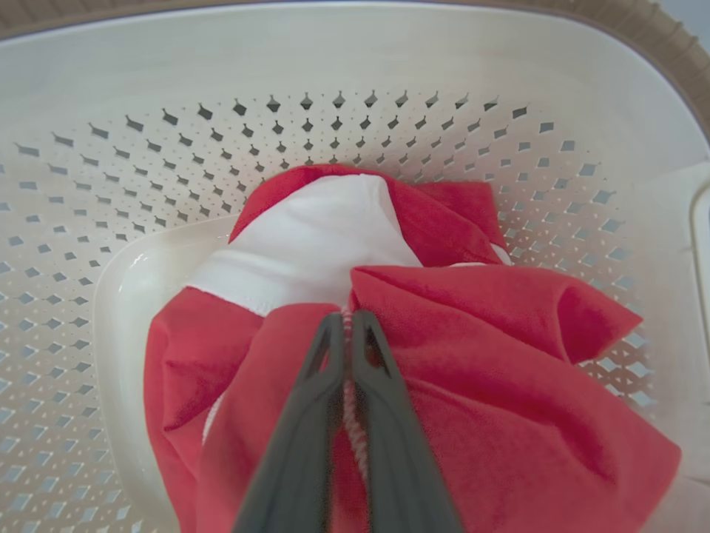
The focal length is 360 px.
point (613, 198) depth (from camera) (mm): 128
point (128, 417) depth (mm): 197
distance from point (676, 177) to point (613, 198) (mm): 20
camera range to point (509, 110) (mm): 131
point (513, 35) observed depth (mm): 106
